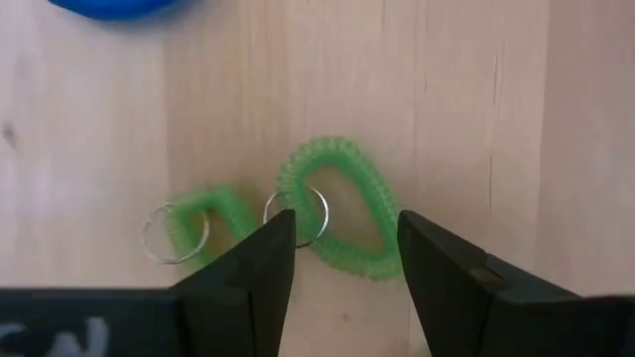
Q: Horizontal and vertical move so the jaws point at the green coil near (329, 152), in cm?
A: 0.6 cm left, then 2.2 cm up
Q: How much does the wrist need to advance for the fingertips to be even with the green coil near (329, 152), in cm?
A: 2.2 cm
